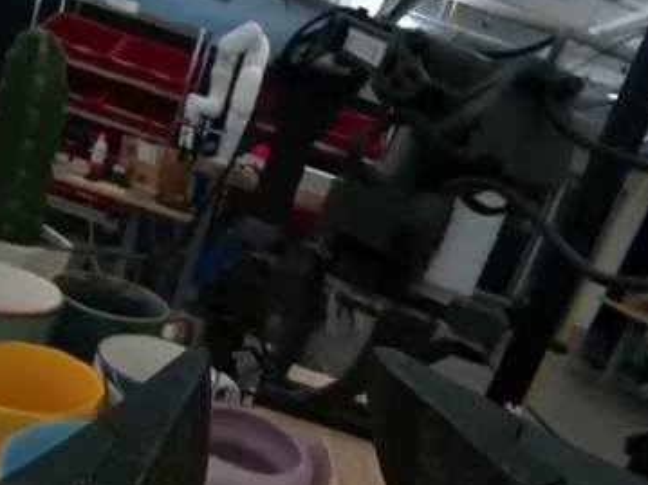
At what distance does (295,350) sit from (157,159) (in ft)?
9.82

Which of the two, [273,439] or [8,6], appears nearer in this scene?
[273,439]

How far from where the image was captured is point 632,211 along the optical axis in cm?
549.1

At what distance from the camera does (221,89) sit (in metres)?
2.77

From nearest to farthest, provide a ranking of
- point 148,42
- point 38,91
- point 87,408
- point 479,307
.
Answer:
point 87,408
point 479,307
point 38,91
point 148,42

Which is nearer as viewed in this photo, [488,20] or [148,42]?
[148,42]

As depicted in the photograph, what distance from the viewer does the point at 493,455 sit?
67 millimetres

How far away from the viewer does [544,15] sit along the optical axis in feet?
15.59

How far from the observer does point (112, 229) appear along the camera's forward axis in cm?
340.7

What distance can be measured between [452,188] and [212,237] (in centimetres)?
265.1

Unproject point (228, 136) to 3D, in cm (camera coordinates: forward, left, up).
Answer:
(279.4, 46.3, 50.7)

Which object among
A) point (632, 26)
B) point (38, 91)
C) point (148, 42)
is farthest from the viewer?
point (632, 26)

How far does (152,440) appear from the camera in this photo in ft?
0.22

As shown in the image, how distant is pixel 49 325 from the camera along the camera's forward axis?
383 millimetres

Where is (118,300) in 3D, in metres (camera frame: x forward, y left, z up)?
(0.491, 0.180, -0.050)

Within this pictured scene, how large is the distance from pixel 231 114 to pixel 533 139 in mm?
2518

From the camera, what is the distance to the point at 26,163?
59.5 centimetres

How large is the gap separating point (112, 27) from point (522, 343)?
4.11 meters

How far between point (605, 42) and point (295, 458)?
518.7 centimetres

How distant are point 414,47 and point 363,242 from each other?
15.8 cm

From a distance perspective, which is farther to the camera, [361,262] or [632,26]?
[632,26]

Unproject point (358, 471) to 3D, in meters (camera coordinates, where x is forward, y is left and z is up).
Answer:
(0.686, -0.039, -0.271)

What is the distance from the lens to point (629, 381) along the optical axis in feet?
17.15
